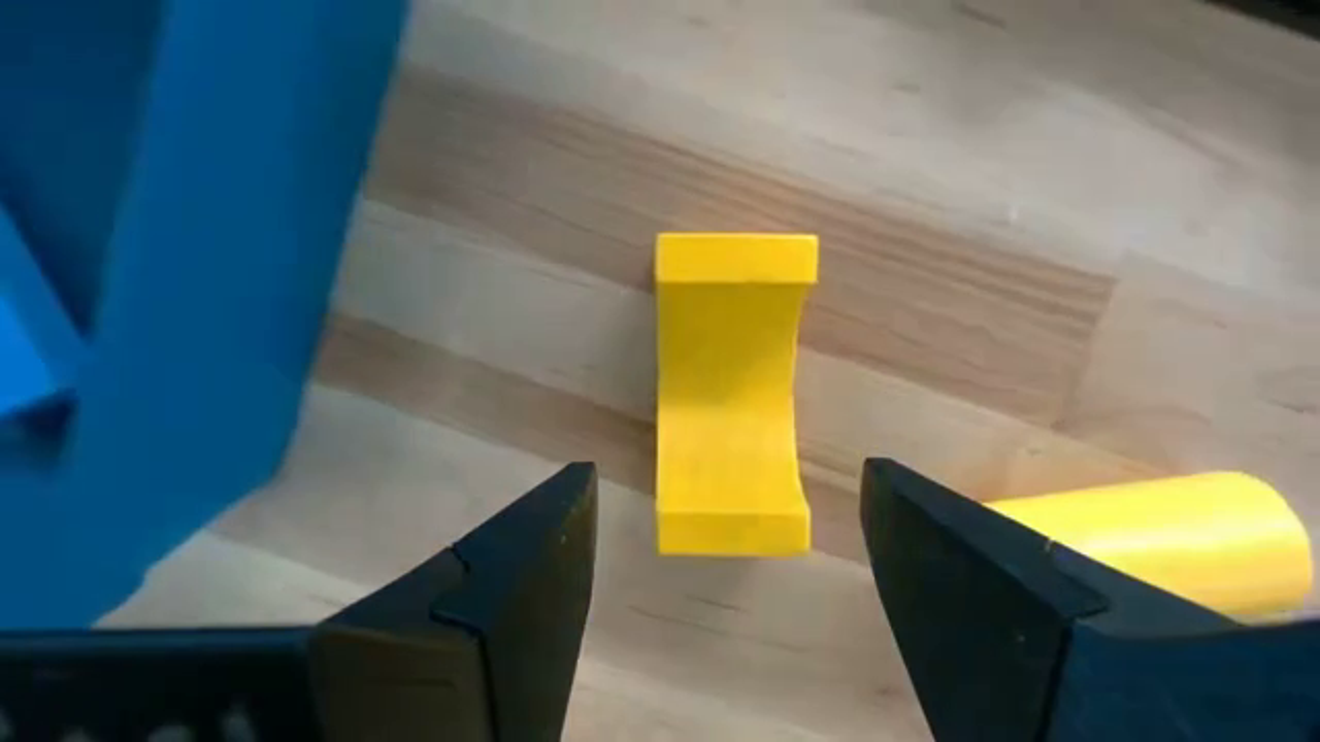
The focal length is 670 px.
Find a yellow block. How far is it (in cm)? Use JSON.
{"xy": [731, 392], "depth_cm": 14.5}
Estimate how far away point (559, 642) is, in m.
0.08
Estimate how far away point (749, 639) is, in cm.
16.2
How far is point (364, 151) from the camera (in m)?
0.15
